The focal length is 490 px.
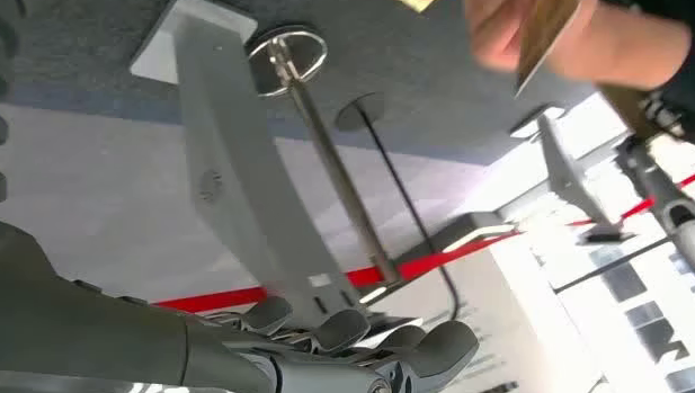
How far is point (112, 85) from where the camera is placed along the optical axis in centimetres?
152.4

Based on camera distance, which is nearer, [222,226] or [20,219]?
[222,226]

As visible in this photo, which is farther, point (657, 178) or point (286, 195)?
point (657, 178)

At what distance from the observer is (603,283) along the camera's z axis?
216.35 inches

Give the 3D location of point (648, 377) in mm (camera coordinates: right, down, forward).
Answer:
(3170, 1919, 5105)

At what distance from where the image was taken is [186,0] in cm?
132.6

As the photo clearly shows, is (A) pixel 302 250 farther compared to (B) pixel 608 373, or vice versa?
(B) pixel 608 373

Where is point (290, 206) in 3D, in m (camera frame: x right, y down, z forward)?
(-0.151, 0.028, 1.261)

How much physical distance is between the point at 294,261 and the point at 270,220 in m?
0.12

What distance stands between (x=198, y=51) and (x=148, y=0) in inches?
7.18

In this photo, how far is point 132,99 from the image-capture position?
161.9 centimetres

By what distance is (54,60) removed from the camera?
134.2cm

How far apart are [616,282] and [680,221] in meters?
4.35

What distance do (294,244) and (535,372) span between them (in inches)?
185.66

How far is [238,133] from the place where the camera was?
129.0cm

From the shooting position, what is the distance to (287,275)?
110.8cm

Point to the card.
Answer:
[546,11]

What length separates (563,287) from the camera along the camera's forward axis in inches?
226.86
